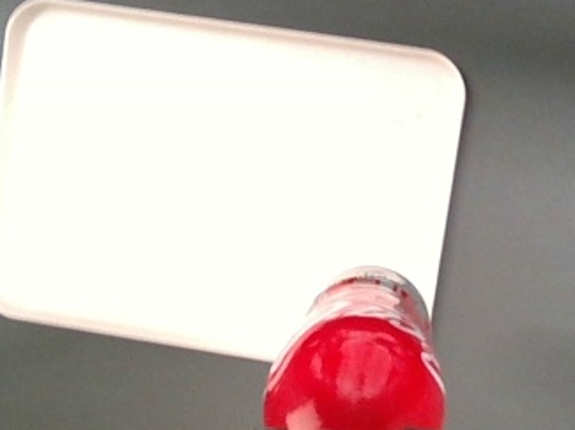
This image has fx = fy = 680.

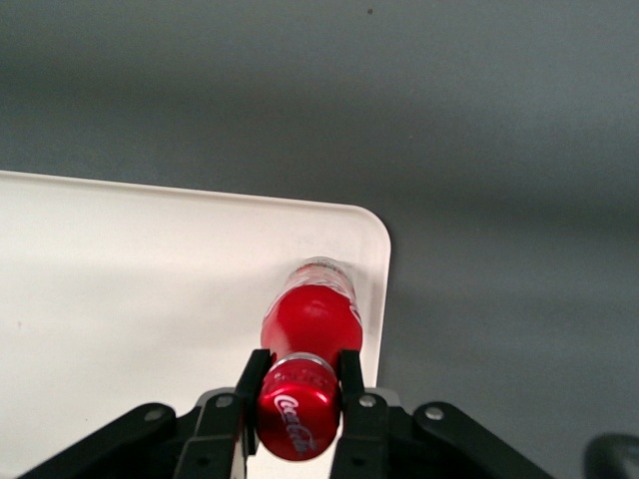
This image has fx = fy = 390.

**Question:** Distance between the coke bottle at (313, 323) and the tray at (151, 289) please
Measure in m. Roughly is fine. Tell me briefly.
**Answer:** ~0.22 m

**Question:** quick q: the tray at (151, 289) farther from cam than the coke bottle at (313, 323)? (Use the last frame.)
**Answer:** Yes

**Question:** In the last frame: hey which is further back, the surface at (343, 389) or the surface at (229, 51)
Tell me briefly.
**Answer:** I'd go with the surface at (229, 51).

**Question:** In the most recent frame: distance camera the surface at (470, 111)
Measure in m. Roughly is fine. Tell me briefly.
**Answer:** Looks like 0.32 m.

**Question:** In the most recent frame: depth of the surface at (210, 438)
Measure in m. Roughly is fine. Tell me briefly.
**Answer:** Roughly 0.09 m from the viewpoint.

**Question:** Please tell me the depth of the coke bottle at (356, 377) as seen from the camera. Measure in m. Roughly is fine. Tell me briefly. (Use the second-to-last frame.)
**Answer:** Around 0.16 m.

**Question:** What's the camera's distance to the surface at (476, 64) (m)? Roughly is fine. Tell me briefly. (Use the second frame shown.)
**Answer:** Depth: 0.32 m.

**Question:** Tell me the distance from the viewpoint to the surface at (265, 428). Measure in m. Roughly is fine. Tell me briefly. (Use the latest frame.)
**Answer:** Close to 0.11 m.

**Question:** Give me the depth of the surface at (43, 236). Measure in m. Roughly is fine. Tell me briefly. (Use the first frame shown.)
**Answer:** 0.60 m or so.

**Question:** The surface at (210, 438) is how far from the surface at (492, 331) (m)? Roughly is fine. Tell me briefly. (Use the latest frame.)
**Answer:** They're about 0.29 m apart.

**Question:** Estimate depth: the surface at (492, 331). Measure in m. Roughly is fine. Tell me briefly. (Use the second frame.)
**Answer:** Estimated at 0.32 m.

